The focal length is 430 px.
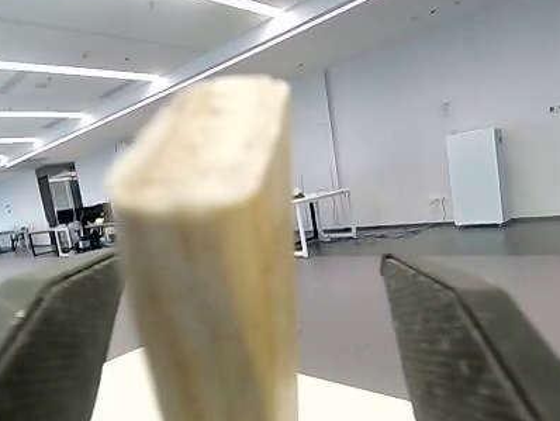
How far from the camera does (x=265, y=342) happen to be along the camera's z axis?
69 mm

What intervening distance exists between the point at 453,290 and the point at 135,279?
0.053 metres

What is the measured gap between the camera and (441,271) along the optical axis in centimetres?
8.2

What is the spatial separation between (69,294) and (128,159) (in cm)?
2.6

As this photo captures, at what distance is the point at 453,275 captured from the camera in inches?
3.16

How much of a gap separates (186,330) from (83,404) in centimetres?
3.1

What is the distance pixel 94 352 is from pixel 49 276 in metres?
0.018

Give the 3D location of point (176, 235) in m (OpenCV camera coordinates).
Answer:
(-0.014, 0.004, 0.058)

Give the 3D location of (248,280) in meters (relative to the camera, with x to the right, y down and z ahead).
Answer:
(-0.005, 0.011, 0.063)

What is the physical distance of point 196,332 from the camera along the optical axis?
64 millimetres

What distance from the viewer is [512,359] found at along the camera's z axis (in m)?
0.062

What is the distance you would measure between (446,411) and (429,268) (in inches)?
1.02

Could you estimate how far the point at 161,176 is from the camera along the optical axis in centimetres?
6.3

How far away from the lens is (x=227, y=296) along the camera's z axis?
63mm

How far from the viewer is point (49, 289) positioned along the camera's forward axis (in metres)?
0.067

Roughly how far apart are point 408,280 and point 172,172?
2.05 inches

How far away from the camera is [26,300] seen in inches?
2.55

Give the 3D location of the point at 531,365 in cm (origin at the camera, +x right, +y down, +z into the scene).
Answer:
(3.5, 2.2, 6.1)
